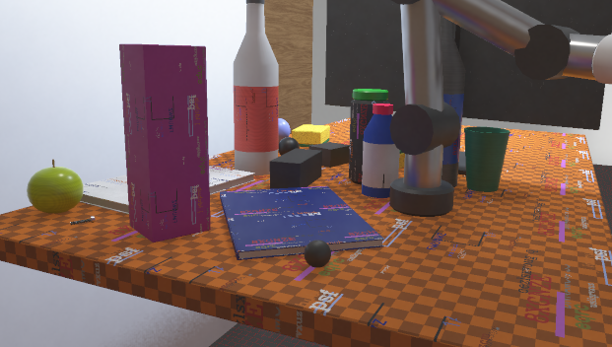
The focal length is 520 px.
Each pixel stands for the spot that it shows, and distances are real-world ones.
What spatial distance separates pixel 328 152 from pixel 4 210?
64.7 centimetres

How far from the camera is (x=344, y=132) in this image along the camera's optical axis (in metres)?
1.372

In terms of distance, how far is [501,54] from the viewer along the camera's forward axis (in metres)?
0.905

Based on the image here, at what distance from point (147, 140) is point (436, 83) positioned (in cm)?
35.7

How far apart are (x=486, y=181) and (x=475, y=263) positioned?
11.74 inches

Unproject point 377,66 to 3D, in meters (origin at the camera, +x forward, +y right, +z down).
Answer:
(1.062, 0.149, -0.222)

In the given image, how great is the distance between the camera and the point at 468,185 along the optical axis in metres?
0.813

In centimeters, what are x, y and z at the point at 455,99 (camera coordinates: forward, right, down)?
(78.3, 23.1, -11.5)

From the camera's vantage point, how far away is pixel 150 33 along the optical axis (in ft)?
4.390

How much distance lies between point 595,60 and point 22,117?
1021 mm

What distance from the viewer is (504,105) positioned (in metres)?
0.919

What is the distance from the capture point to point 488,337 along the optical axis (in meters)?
0.387

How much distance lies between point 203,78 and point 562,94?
61.8 cm

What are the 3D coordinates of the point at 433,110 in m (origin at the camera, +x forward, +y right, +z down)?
(0.652, 0.163, -0.080)

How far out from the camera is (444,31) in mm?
777

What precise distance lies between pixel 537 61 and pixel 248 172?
0.489 m

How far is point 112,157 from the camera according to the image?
128.1 centimetres

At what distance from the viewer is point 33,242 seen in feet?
1.904
